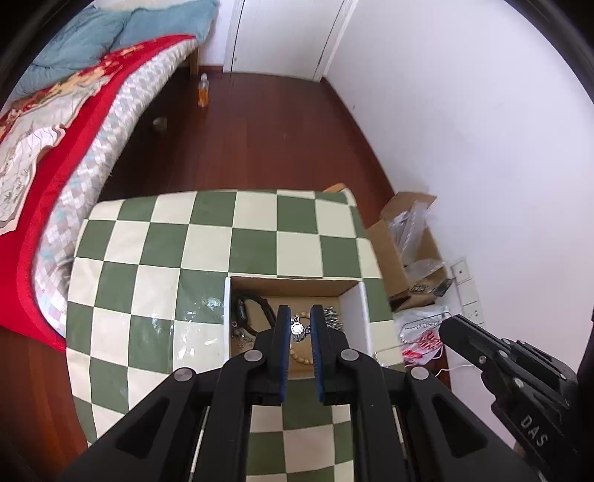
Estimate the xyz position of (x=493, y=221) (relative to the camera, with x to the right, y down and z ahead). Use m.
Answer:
(0.666, -0.104, 0.563)

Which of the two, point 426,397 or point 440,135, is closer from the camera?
point 426,397

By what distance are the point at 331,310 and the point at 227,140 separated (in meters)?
1.083

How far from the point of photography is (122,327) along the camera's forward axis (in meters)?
0.242

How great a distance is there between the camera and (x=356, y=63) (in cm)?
119.8

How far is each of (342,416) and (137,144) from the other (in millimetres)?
1399

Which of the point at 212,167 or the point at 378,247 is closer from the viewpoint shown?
the point at 378,247

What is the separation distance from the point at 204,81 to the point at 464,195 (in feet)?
4.919

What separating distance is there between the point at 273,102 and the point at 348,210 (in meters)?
1.347

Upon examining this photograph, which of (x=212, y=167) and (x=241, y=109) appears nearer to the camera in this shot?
(x=212, y=167)

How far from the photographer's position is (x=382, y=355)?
328 mm

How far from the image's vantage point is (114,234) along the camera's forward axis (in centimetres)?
29.5

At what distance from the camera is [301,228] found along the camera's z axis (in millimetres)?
395

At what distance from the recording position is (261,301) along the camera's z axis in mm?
307

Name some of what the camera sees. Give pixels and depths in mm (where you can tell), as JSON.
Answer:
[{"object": "open cardboard box", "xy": [293, 285], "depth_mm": 292}, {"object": "red blanket", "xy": [69, 144]}, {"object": "black bracelet", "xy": [252, 311]}, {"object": "green-and-cream checkered table", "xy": [185, 259], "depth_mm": 316}, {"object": "silver pendant", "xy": [297, 329]}]

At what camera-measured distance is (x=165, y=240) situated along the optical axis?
0.319m

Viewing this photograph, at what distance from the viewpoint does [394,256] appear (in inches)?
29.43

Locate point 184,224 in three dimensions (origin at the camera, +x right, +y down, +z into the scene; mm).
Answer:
(-188, -45, 341)
